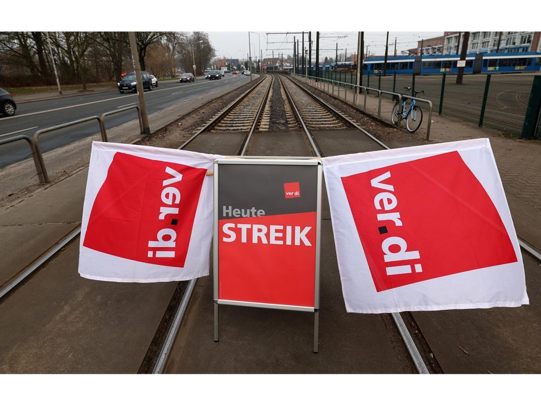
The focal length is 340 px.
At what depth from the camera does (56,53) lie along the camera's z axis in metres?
38.4

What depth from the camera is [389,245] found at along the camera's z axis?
93.9 inches

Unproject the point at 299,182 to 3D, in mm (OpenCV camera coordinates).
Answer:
(215, -145, 2431)

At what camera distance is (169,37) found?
50490 mm

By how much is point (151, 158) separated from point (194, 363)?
162cm

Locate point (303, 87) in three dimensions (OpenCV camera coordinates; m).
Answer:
(3.43, -11.87, 34.37)

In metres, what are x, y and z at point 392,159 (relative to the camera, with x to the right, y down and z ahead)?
(0.89, -0.31, 2.40)

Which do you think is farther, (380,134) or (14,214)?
(380,134)

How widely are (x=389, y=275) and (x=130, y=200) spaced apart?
7.11 feet

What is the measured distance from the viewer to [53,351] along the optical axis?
256 cm

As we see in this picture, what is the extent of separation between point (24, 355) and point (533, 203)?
6.28m

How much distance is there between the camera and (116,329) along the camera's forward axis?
2762 mm

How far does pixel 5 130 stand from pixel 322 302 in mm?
14597

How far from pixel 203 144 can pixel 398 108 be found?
21.0 feet

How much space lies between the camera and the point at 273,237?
8.29 feet

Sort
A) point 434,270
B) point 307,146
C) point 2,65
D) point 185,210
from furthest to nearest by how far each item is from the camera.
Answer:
point 2,65
point 307,146
point 185,210
point 434,270

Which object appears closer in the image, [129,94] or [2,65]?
[129,94]

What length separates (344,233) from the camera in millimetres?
2441

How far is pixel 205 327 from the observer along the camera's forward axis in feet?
9.07

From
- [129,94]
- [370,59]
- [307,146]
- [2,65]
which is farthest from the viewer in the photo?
[370,59]

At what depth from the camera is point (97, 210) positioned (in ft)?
9.63

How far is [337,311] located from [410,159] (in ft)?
4.66

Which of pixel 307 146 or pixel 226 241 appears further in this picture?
pixel 307 146
